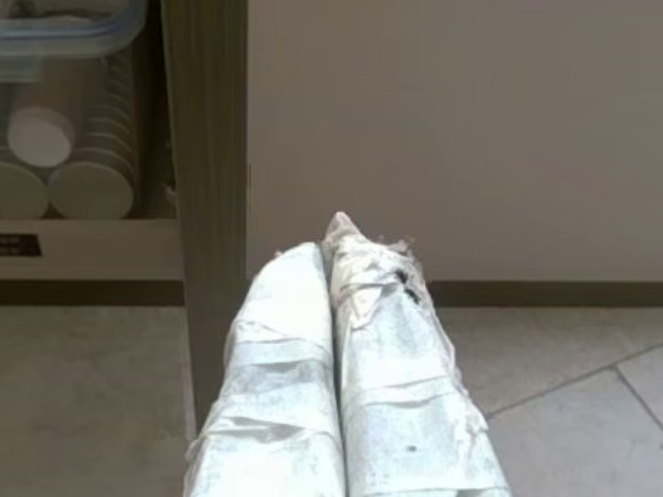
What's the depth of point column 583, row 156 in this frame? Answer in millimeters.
Approximately 782 millimeters
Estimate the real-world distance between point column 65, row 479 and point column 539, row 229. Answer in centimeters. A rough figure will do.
Approximately 48 centimeters
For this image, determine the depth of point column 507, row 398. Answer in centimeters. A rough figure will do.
Approximately 87 centimeters
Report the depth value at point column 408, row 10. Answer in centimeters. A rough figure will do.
Approximately 66 centimeters
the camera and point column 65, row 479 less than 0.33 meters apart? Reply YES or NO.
NO
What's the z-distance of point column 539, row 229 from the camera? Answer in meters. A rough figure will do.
Approximately 0.85 meters
